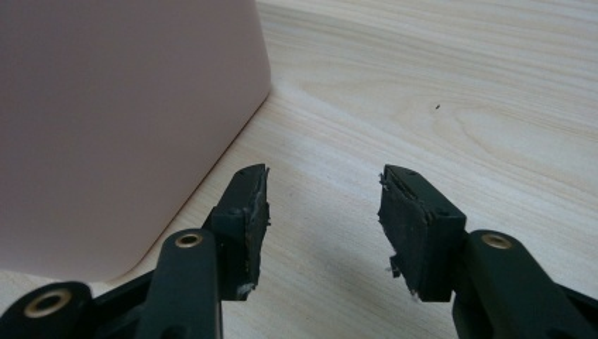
1. Which is the far one, the point at 501,243 or the point at 191,204? Answer in a sentence.
Comparing how far the point at 501,243 and the point at 191,204 are from the camera, the farther is the point at 191,204.
2. Which of the point at 591,233 and the point at 391,78 is at the front, depth-wise? Answer in a sentence.
Of the point at 391,78 and the point at 591,233, the one nearer the lens is the point at 591,233.
3. How far is the point at 333,61 from where the picture was taken (cm)? Answer in a sentence.
Looking through the camera, the point at 333,61 is about 19.6 cm away.
4. Next, the distance between the point at 251,269 and the point at 278,127. In cm, please. Answer in a sentence.
The distance of the point at 251,269 from the point at 278,127 is about 11.0 cm.
